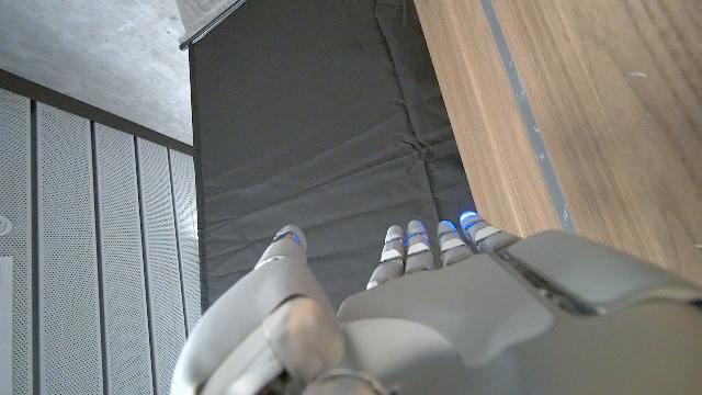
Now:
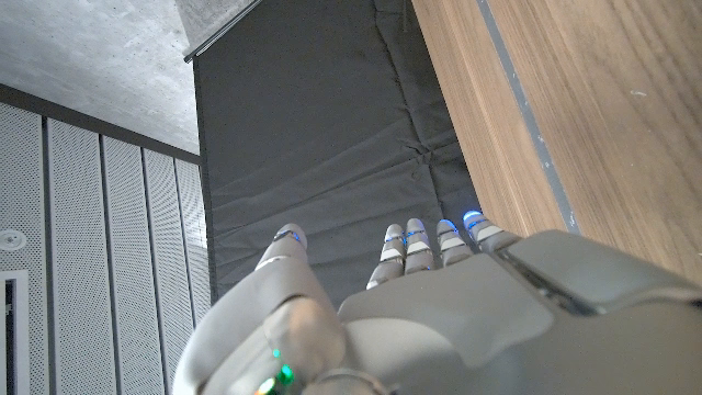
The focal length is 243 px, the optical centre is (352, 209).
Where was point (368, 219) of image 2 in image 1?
[361, 214]
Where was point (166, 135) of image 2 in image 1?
[160, 124]
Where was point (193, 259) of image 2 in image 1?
[185, 251]
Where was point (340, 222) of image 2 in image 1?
[334, 216]
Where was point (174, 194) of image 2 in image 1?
[168, 184]
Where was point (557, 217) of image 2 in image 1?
[550, 211]
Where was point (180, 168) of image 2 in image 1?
[174, 158]
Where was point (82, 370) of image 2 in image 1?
[68, 360]
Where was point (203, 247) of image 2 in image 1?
[194, 238]
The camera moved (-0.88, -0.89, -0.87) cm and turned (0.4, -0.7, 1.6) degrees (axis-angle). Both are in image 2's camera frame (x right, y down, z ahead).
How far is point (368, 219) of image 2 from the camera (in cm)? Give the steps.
In image 1: (361, 214)
Lens distortion: small
Corrected for the turn = (361, 214) rotated by (-0.4, 0.7, -1.6) degrees = (364, 215)
Shift in x = 364 - 368 = -4 px, too small to triangulate
Estimated depth ~ 67.4 cm
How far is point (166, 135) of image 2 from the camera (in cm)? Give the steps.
In image 1: (160, 124)
Lens distortion: small, but non-square pixels can throw off triangulation
Estimated depth ~ 155.4 cm
